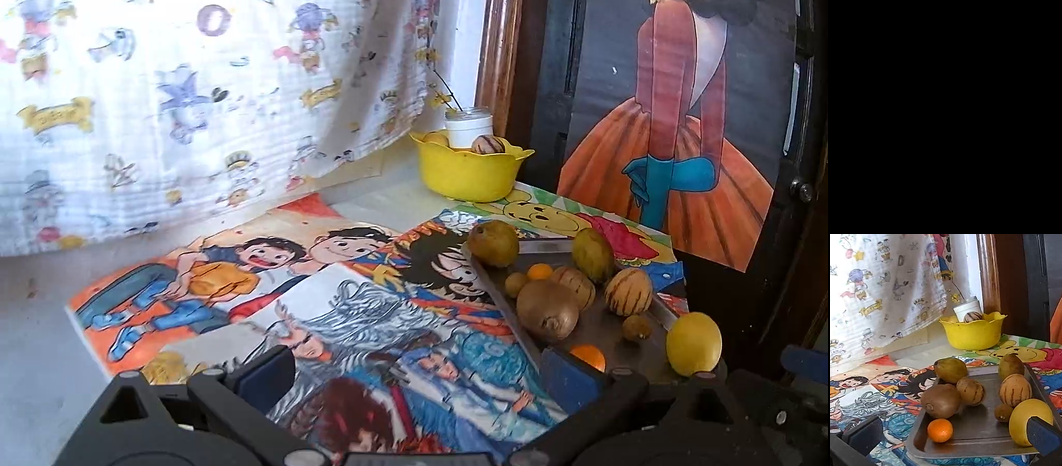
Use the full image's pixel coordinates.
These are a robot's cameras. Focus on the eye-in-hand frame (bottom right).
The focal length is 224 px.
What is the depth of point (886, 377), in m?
0.541
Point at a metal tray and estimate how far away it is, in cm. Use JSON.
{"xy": [982, 432], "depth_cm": 29.1}
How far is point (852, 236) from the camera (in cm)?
46.8
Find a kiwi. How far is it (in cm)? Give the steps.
Pixel: (942, 400)
Endpoints: (925, 409), (959, 393)
Apparent size = √((959 − 925)² + (409 − 393)²) = 38 px
Physical size ≈ 5.8 cm
Depth = focal length × physical size ÷ apparent size = 224 × 5.8 ÷ 38 = 34.2 cm
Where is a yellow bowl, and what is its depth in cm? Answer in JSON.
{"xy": [971, 333], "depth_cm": 63.3}
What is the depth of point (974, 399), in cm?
34.7
